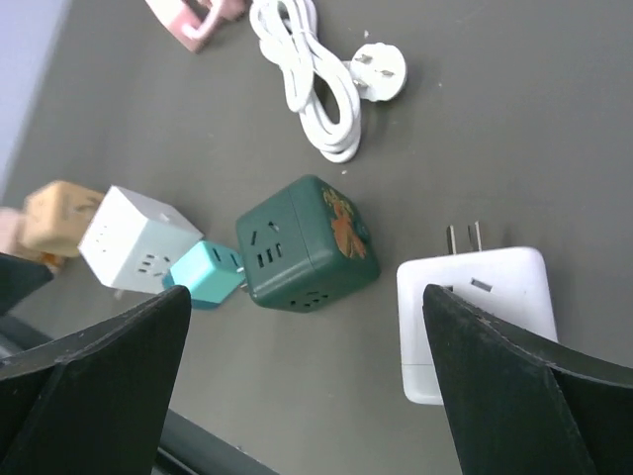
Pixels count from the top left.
(1) fingertips—the green cube at (x=307, y=251) distance?
Solution: about 0.047 metres
(2) What's the straight-line gap from fingertip to the plug at (x=377, y=66)?
Solution: about 0.157 metres
